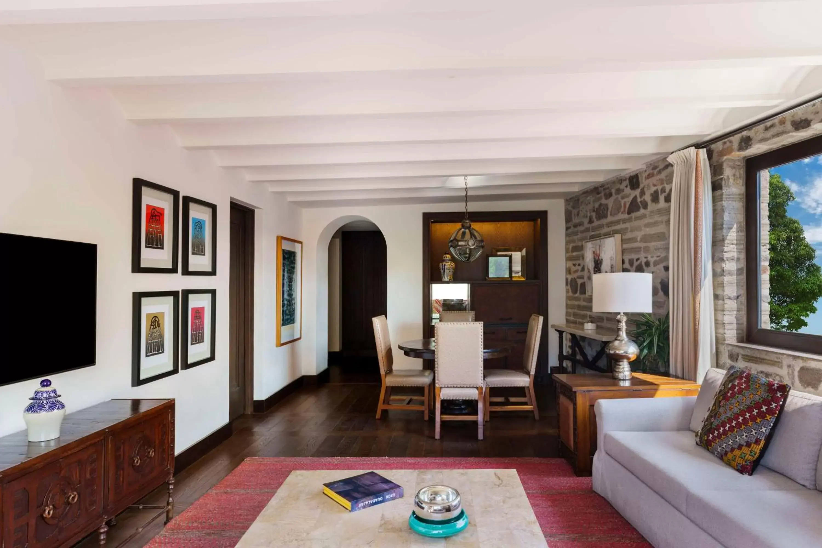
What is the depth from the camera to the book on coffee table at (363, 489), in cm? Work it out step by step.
Opposite edges: (323, 484), (403, 495)
Real size across the line of sight ≈ 34.6 cm
Size in the image = √((403 − 323)² + (495 − 484)²) = 81 px
Focal length ≈ 510 px
Distance from the camera = focal length × real size ÷ size in the image = 510 × 34.6 ÷ 81 = 217.9 cm
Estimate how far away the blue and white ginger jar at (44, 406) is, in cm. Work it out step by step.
Opposite edges: (43, 378), (43, 441)
Real size across the line of sight ≈ 25.6 cm
Size in the image = 441 − 378 = 63 px
Distance from the camera = focal length × real size ÷ size in the image = 510 × 25.6 ÷ 63 = 207.2 cm
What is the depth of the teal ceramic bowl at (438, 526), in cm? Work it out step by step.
Opposite edges: (408, 524), (468, 523)
Real size across the line of sight ≈ 22.0 cm
Size in the image = √((468 − 408)² + (524 − 523)²) = 60 px
Distance from the camera = focal length × real size ÷ size in the image = 510 × 22.0 ÷ 60 = 187.0 cm
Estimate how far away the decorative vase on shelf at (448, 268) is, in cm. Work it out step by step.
Opposite edges: (447, 252), (447, 281)
Real size across the line of sight ≈ 38.7 cm
Size in the image = 281 − 252 = 29 px
Distance from the camera = focal length × real size ÷ size in the image = 510 × 38.7 ÷ 29 = 680.6 cm
